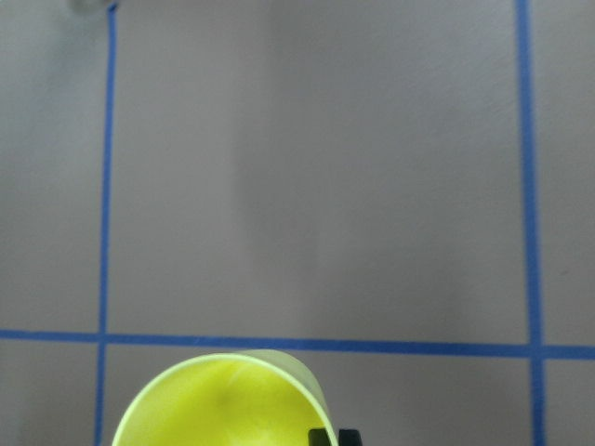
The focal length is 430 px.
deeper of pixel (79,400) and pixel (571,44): pixel (79,400)
